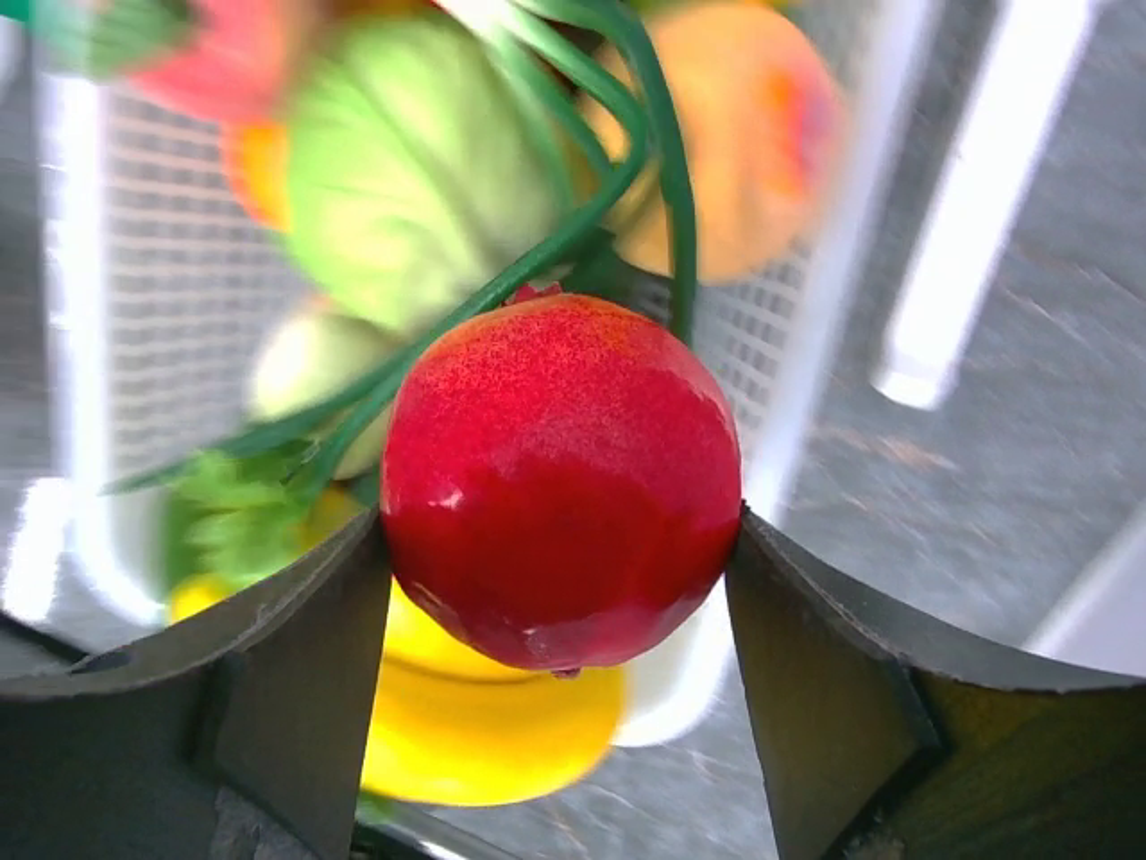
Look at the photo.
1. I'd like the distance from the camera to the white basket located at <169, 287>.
27.7 cm
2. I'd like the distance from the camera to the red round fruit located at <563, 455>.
11.8 cm
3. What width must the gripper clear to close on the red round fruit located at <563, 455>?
6.7 cm
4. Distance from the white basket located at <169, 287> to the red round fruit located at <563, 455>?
23.3 cm
